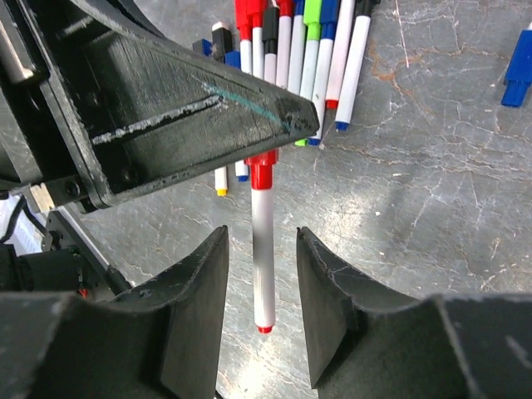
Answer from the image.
**Exercise: find the lateral displacement from the fingertips to the blue cap near [518, 79]. Tell me briefly.**
It's 5.0 inches to the right.

**What's the fingertip-to-target distance if the target is the red cap near [261, 170]? Tell me briefly.**
1.4 inches.

**fingertips to the blue cap near [518, 79], forward component along the tool axis only? Tell me briefly.**
About 2.5 inches along the axis.

**Would the gripper have to move left or right to meet the thin marker pen barrel near [346, 16]? Tell me briefly.**
That's right.

